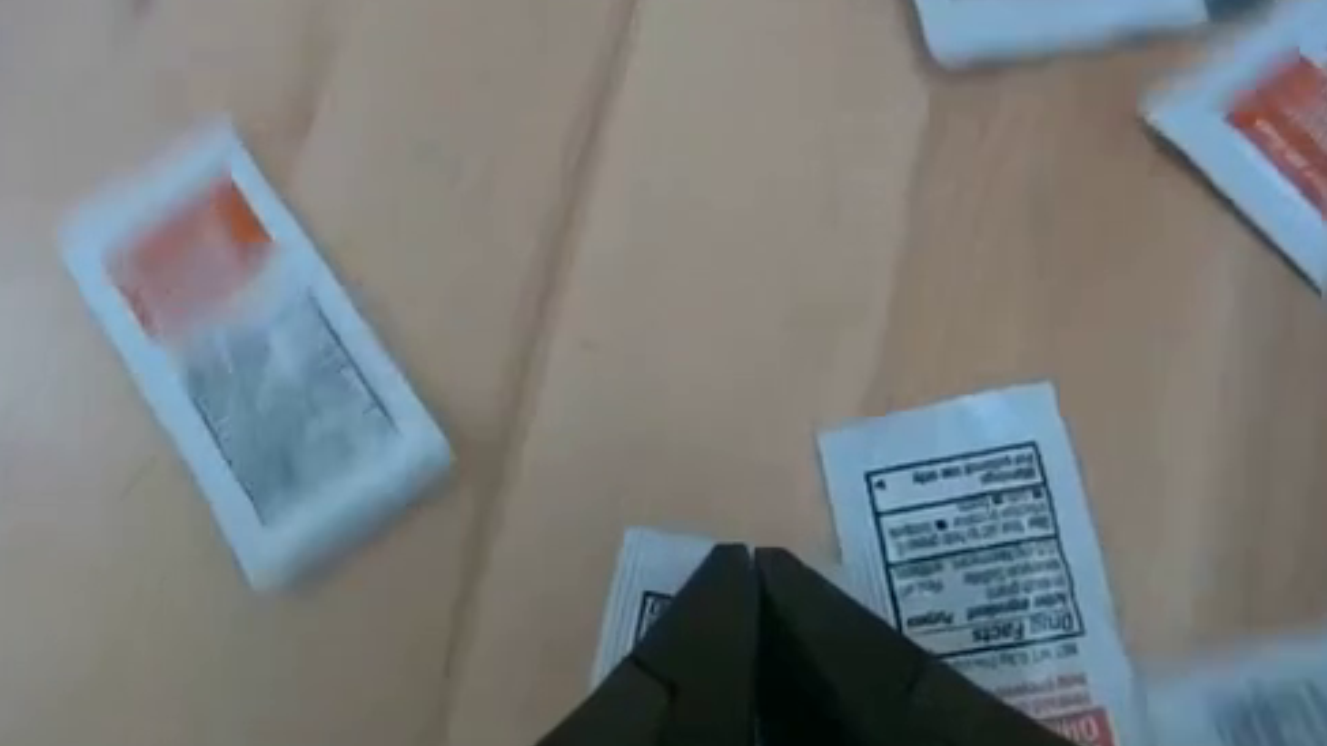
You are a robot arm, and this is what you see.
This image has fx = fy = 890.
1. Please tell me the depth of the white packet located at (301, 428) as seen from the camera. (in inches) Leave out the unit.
4.2
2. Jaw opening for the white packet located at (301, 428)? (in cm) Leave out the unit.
2.8
